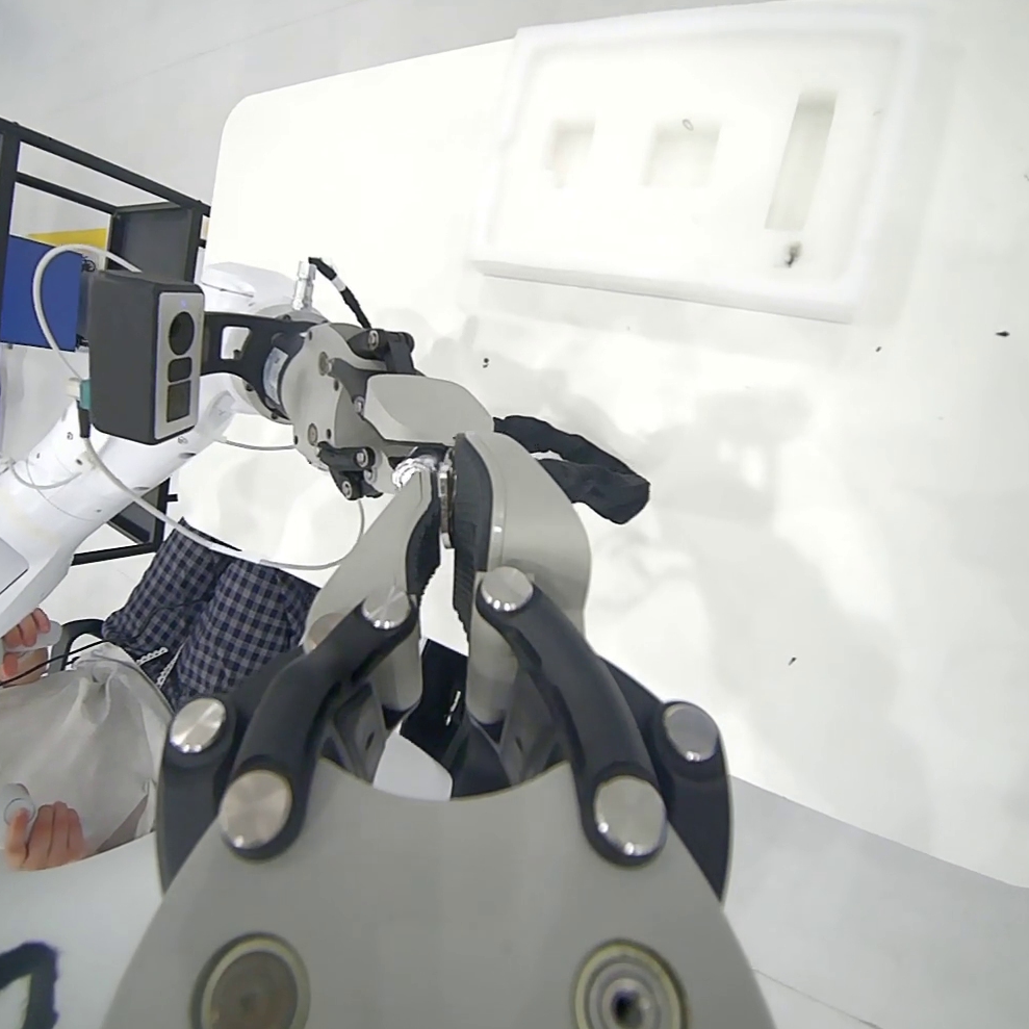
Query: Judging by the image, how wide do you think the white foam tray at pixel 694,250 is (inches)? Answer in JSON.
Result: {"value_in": 11.6}
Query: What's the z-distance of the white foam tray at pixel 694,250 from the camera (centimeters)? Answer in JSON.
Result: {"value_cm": 36.2}
